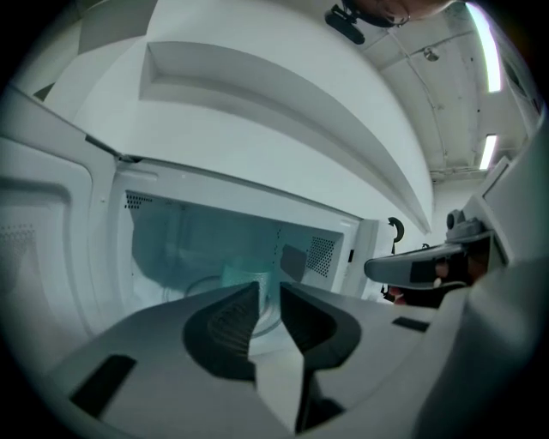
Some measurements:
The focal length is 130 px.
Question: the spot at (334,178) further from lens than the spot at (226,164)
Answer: yes

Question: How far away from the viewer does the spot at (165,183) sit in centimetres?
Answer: 9.7 cm

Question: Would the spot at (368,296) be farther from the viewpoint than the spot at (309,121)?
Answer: no

